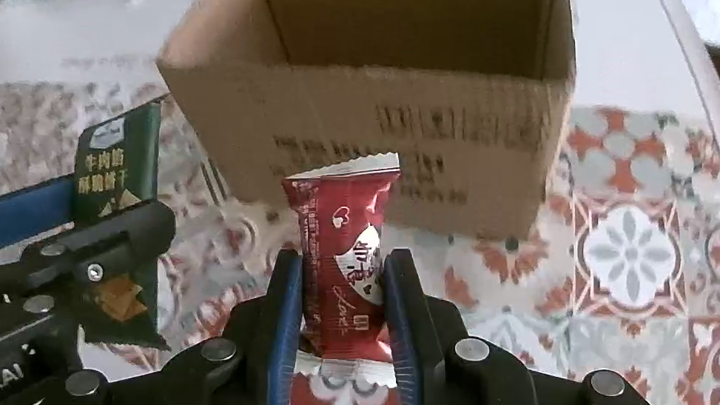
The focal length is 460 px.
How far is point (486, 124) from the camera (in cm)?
21.1
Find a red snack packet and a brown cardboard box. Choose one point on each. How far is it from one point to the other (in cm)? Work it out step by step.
Red snack packet: at (338, 203), depth ~ 11.6 cm
Brown cardboard box: at (326, 49), depth ~ 39.7 cm
Difference in the image plane ~ 9.7 cm
Depth difference = 39.7 - 11.6 = 28.1 cm
Distance = sqrt(difference in the image plane**2 + depth difference**2) = sqrt(9.7**2 + 28.1**2) = 29.7 cm
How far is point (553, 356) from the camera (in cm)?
24.2
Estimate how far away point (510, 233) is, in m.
0.29
